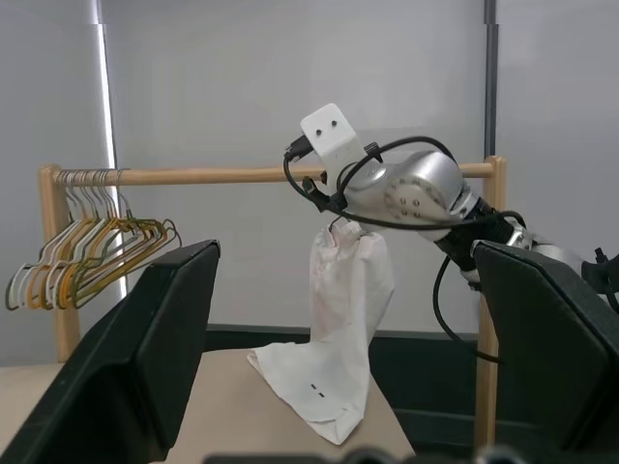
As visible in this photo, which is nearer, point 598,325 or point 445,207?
point 598,325

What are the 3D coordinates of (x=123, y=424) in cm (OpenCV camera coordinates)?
(-3.1, 3.2, 6.2)

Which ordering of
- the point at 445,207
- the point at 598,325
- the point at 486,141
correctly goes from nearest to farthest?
the point at 598,325
the point at 445,207
the point at 486,141

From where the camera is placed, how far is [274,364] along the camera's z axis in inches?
23.64

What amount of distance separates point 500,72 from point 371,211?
0.889m

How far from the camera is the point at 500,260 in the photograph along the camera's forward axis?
9.3cm

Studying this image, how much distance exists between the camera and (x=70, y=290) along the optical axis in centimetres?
53.4

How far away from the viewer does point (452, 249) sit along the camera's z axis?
368 millimetres

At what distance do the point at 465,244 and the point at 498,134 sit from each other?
82.7 centimetres

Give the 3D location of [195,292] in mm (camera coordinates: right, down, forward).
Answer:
(-25, 13, 83)

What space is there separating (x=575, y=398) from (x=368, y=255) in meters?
0.433

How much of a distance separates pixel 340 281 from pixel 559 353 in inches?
18.99

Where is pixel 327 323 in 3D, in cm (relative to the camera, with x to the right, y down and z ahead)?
(2.6, 14.1, 59.2)

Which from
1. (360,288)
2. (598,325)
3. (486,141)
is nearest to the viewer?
(598,325)

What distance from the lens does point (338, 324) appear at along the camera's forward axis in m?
0.578

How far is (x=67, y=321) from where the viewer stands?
25.14 inches

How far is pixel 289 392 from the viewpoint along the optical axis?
51.9cm

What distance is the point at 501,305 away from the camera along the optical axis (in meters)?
0.092

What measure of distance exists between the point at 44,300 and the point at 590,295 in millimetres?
639

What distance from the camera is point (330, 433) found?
1.422ft

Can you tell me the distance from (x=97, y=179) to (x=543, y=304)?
2.276ft

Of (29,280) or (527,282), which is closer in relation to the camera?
(527,282)
